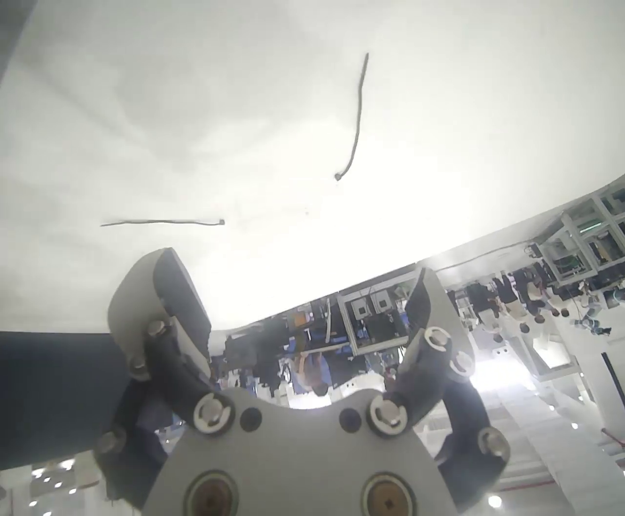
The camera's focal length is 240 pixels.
<question>How far is point 233,333 from me, looking through this camera?</question>
<answer>Approximately 176.3 in</answer>
<question>What's the extra depth of point 259,291 beyond point 251,30?</question>
<answer>Approximately 14.1 in</answer>
<question>Judging from the image, how far is point 251,30 from point 486,268?</question>
<answer>Approximately 212.2 in</answer>
<question>I want the one farther from the camera, point 290,426 or point 213,115.</question>
<answer>Point 213,115</answer>
<question>What distance separates point 331,326 from the camera?</question>
<answer>Approximately 130.1 in</answer>
<question>dist point 290,426 to point 233,333?</question>
<answer>Approximately 190.3 in</answer>
<question>How far from the camera would you say point 486,268 is?</question>
<answer>Approximately 167.2 in</answer>
<question>Estimate the real-world distance between point 259,291 and point 331,326.</question>
<answer>Approximately 119.0 in</answer>
